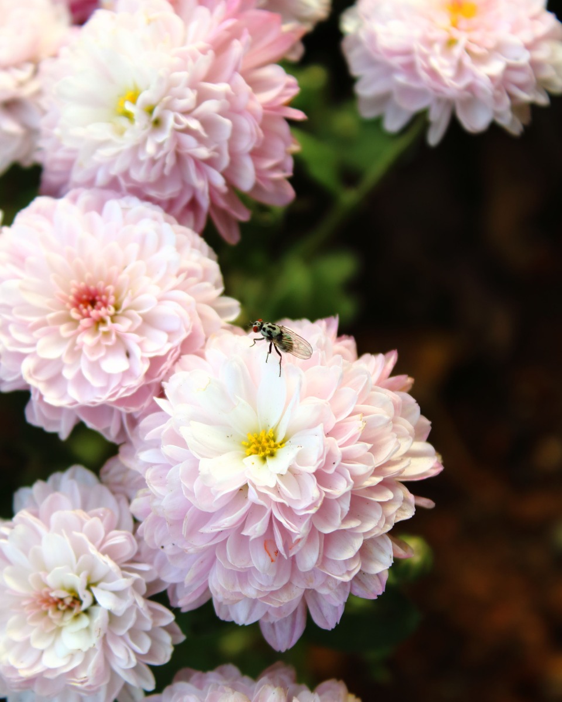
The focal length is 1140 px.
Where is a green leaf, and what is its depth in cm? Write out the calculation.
Position in the image: (369, 624)
Endpoints: (308, 641), (417, 610)
Size in pixels = √((417 − 308)² + (641 − 610)²) = 113 px
True size ≈ 1.8 cm
Depth = focal length × true size ÷ size in pixels = 1140 × 1.8 ÷ 113 = 18.2 cm
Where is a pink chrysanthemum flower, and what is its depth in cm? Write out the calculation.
Position in the image: (278, 479)
Endpoints: (189, 608), (355, 353)
Size in pixels = √((355 − 189)² + (608 − 353)²) = 304 px
True size ≈ 3.9 cm
Depth = focal length × true size ÷ size in pixels = 1140 × 3.9 ÷ 304 = 14.6 cm
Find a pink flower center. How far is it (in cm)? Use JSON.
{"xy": [55, 605], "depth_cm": 15.7}
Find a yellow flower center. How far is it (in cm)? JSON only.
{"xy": [262, 443], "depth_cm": 14.7}
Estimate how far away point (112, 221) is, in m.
0.159
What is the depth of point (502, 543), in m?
0.251
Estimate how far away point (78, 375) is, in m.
0.155
